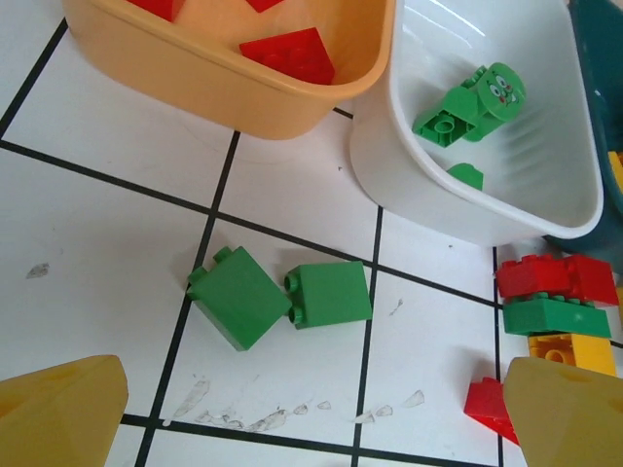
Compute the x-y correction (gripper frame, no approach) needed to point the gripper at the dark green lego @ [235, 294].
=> left: 3.6 cm, down: 3.0 cm
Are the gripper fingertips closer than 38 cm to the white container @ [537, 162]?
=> yes
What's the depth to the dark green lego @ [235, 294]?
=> roughly 17.7 cm
